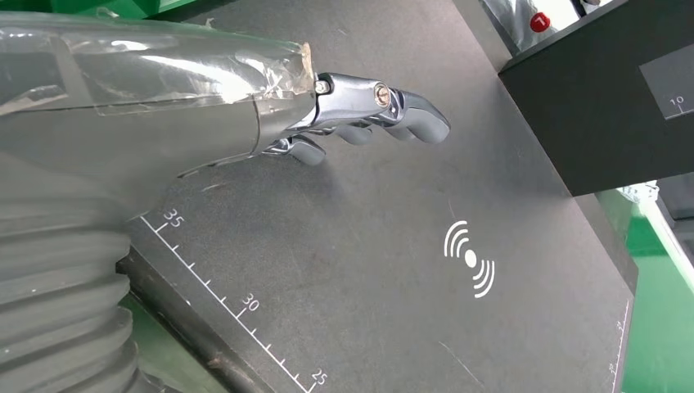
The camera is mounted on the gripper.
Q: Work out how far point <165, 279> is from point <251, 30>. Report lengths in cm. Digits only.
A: 12.4
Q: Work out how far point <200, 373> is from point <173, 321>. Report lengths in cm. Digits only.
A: 2.4
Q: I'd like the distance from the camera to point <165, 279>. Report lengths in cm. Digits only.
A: 12.8
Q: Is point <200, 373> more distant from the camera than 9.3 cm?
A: yep
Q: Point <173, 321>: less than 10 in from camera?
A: yep
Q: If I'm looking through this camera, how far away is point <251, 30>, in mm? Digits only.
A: 175
